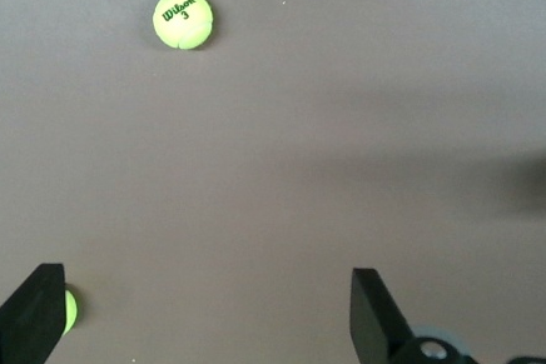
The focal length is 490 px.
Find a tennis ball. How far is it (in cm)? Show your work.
Position in the image: (183, 15)
Edge pixels: (153, 20), (212, 20)
Span in the image = 212 - 153 = 59 px
True span ~ 6.7 cm
Depth = focal length * true span / span in the image = 490 * 6.7 / 59 = 55.6 cm
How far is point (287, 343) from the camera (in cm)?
66.4
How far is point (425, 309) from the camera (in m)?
0.65
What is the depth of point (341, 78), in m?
0.61
